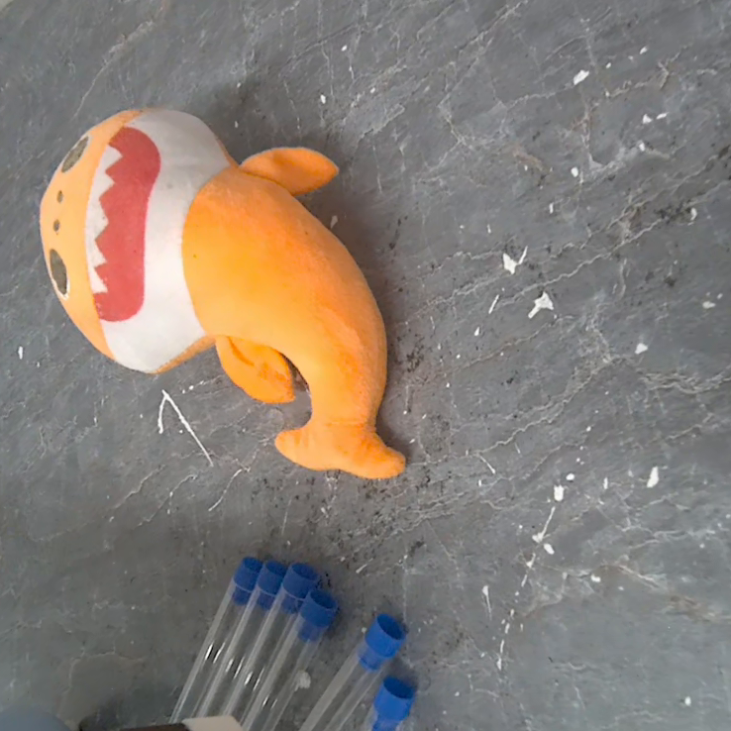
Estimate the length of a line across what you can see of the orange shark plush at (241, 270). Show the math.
Actual span: about 18.0 cm
Edges: (59, 167), (386, 352)
Apparent span = sqrt((386 - 59)^2 + (352 - 167)^2) = 376 px
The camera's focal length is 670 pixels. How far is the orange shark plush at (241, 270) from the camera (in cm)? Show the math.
Depth = focal length * actual span / apparent span = 670 * 18.0 / 376 = 32.1 cm
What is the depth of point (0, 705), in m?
0.472
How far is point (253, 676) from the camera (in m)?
0.335
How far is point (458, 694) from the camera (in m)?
0.272
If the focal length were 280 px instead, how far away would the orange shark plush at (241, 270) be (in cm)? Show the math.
Depth = focal length * actual span / apparent span = 280 * 18.0 / 376 = 13.4 cm
